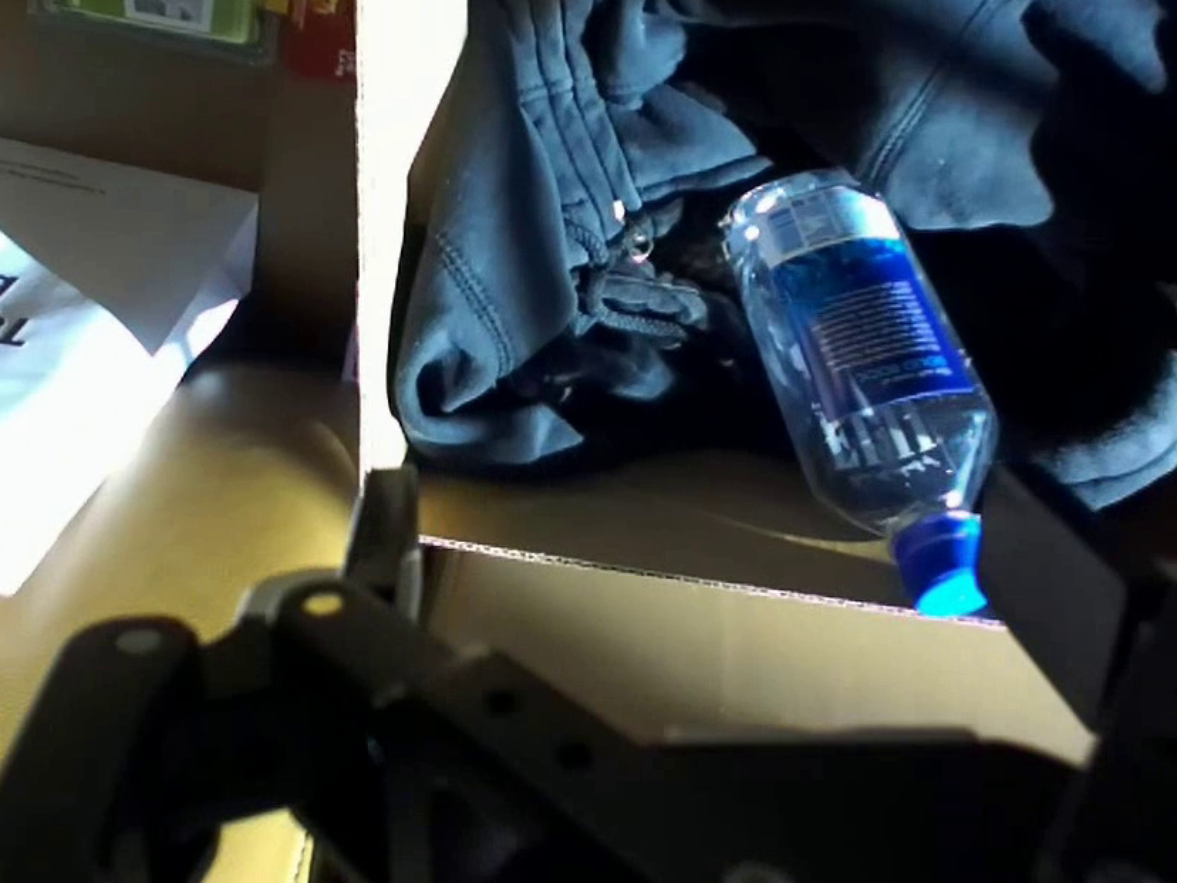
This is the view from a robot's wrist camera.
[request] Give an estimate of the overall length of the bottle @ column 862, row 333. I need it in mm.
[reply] around 182 millimetres
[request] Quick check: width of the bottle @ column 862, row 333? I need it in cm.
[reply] around 6.8 centimetres
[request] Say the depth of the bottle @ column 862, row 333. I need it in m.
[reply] around 0.368 metres
